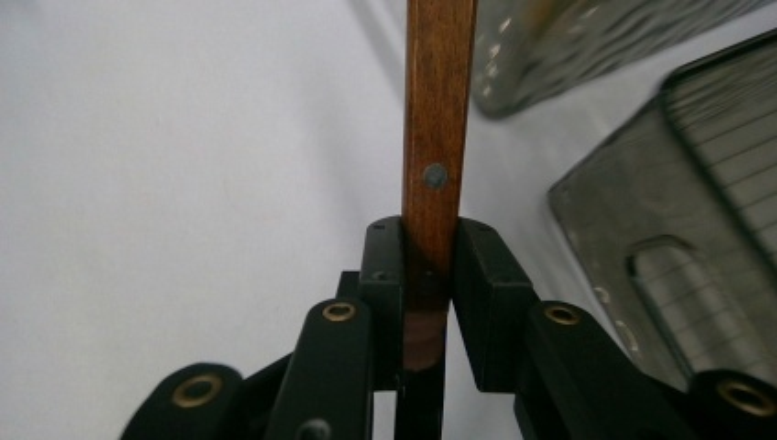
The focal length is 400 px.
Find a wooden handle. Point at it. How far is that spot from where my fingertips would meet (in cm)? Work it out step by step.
Where the fingertips would meet: at (419, 243), depth: about 11.2 cm
Wooden handle: at (440, 19), depth: about 7.6 cm
Forward = object depth - fingertip depth = 7.6 - 11.2 = -3.6 cm
Right of the fingertips: about 0.1 cm
Down from the fingertips: about -4.5 cm
Total distance = sqrt(forward^2 + right^2 + down^2) = sqrt((-3.6)^2 + 0.1^2 + (-4.5)^2) = 5.8 cm
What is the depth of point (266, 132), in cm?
17.6
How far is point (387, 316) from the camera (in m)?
0.072
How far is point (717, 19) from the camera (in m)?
0.173
